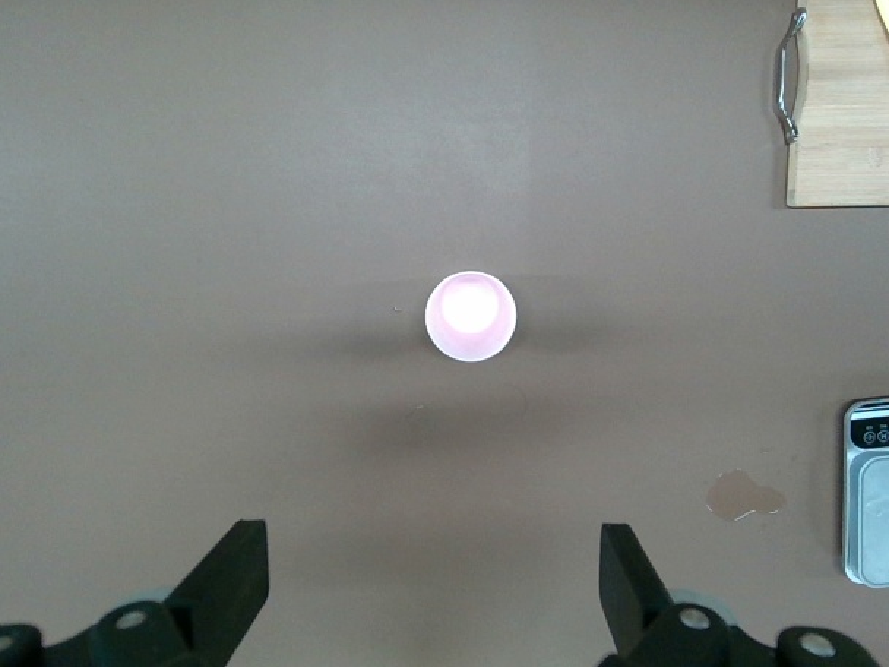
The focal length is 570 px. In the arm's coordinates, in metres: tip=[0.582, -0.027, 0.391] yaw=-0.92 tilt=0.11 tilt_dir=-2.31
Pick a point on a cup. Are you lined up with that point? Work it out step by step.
Cup: pixel (473, 316)
Spot straight below the gripper: (453, 310)
Error right in the image ≈ 0.018 m
Error up in the image ≈ -0.008 m
Image right, in the arm's axes = (cos(yaw), sin(yaw)) = (cos(-0.92), sin(-0.92)) = (0.606, -0.796)
Image up, in the arm's axes = (-sin(yaw), cos(yaw)) = (0.796, 0.606)
Move = error right × image right + error up × image up = 0.018 × (0.606, -0.796) + (-0.008) × (0.796, 0.606) = (0.005, -0.019) m
Target = tip + move = (0.582, -0.027) + (0.005, -0.019) = (0.587, -0.046) m
Length of the move = √(0.005² + (-0.019)²) = 0.01965 m
Lined up (within 0.02 m)? 0.01965 < 0.02, so yes
